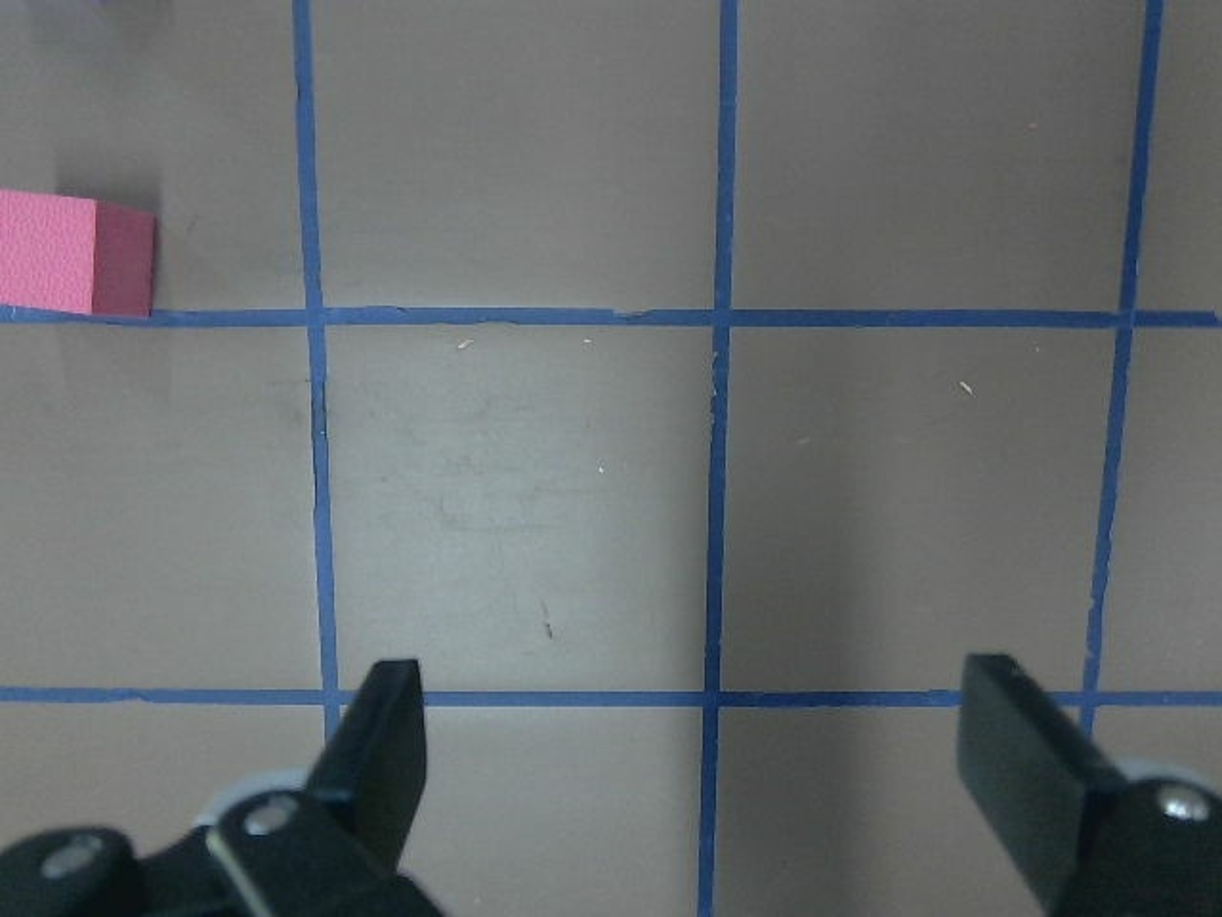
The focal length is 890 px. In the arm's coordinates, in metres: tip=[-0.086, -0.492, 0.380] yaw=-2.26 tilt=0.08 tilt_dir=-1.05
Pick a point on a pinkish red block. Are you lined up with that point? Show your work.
Pinkish red block: pixel (73, 253)
Spot straight below the gripper: (643, 436)
Offset right in the picture ~ -0.295 m
Offset up in the picture ~ 0.108 m
Picture right, in the arm's axes = (cos(yaw), sin(yaw)) = (cos(-2.26), sin(-2.26)) = (-0.636, -0.772)
Picture up, in the arm's axes = (-sin(yaw), cos(yaw)) = (0.772, -0.636)
Move = offset right * picture right + offset up * picture up = -0.295 * (-0.636, -0.772) + 0.108 * (0.772, -0.636) = (0.271, 0.159) m
New position = tip + move = (-0.086, -0.492) + (0.271, 0.159) = (0.185, -0.333) m
Length of the move = sqrt(0.271**2 + 0.159**2) = 0.314 m
Lined up (within 0.02 m)? 0.314 >= 0.02, so no
